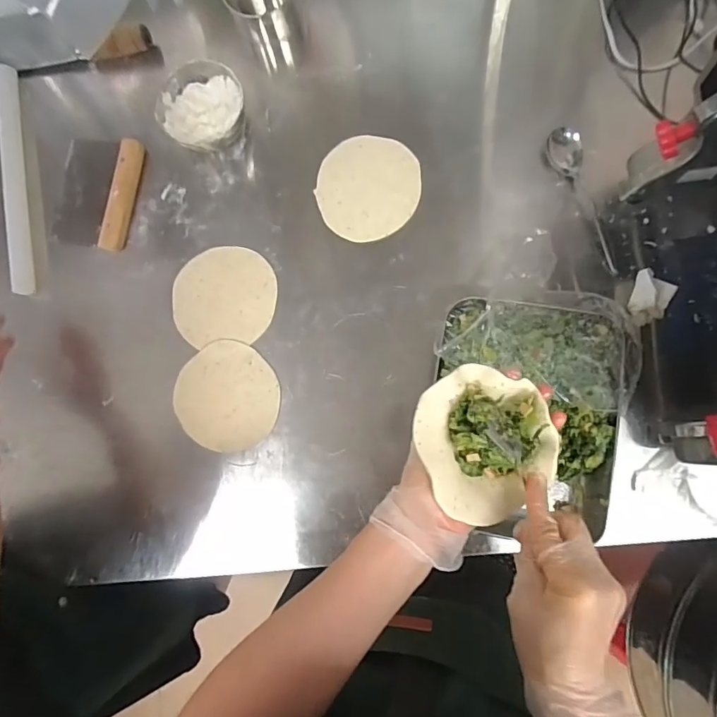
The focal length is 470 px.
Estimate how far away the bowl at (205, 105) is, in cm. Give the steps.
Edges: (200, 60), (200, 151)
True size: about 11.6 cm
Size in the image = 151 - 60 = 91 px
Distance from the camera = focal length * true size / size in the image = 470 * 11.6 / 91 = 59.9 cm
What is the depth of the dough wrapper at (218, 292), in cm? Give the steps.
Edges: (172, 298), (277, 298)
True size: about 13.5 cm
Size in the image = 277 - 172 = 105 px
Distance from the camera = focal length * true size / size in the image = 470 * 13.5 / 105 = 60.4 cm
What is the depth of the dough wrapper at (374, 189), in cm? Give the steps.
Edges: (313, 189), (422, 189)
True size: about 13.9 cm
Size in the image = 422 - 313 = 109 px
Distance from the camera = focal length * true size / size in the image = 470 * 13.9 / 109 = 59.9 cm
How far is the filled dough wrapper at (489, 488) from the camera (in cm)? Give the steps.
Edges: (485, 365), (485, 526)
True size: about 12.9 cm
Size in the image = 526 - 365 = 161 px
Distance from the camera = focal length * true size / size in the image = 470 * 12.9 / 161 = 37.7 cm
